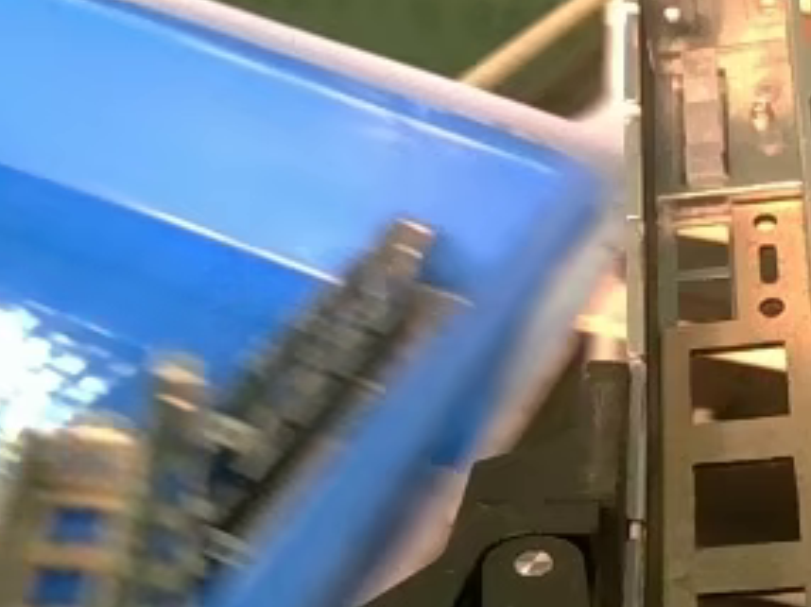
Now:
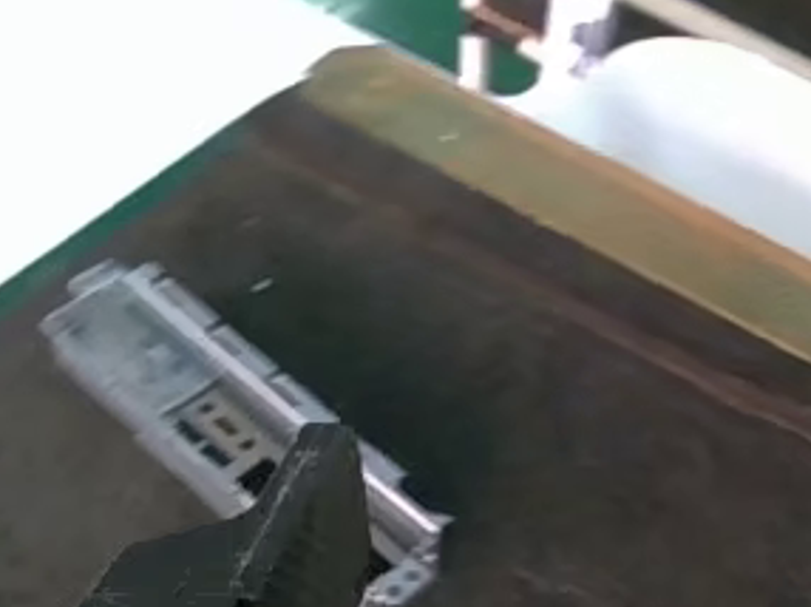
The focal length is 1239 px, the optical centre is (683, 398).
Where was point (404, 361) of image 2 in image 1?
out of view
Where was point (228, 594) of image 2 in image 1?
on the gripper
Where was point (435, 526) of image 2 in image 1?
out of view
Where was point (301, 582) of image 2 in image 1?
on the gripper
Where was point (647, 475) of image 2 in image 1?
out of view
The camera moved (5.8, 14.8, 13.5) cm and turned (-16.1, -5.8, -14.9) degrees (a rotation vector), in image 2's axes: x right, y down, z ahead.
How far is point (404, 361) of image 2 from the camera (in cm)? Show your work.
Same point in image 1: out of view, so can't triangulate
Depth by eye ≈ 37.8 cm
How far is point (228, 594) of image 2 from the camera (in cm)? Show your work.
Same point in image 1: it moves with the camera, so can't triangulate
Depth by eye ≈ 11.6 cm
